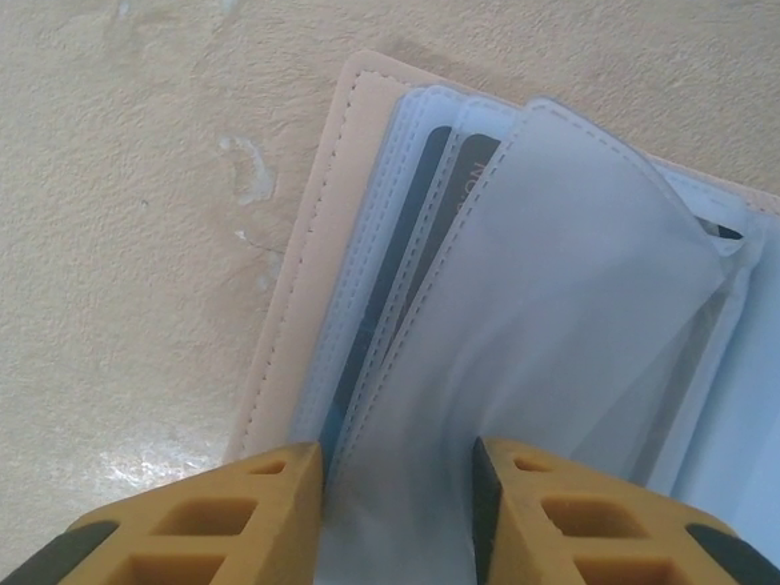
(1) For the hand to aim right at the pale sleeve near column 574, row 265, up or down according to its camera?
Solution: For pointing at the pale sleeve near column 574, row 265, the required shift in the wrist image is up.
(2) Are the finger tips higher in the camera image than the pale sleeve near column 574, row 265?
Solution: No.
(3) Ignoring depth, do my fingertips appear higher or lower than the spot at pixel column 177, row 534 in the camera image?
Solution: The fingertips are higher in the camera image.
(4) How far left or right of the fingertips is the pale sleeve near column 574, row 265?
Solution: To be in line with the pale sleeve near column 574, row 265, the fingertips should slide 3.0 centimeters to the right.
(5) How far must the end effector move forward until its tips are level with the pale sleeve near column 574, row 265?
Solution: For the fingertips to be even with the pale sleeve near column 574, row 265, the arm must advance 1.5 centimeters.
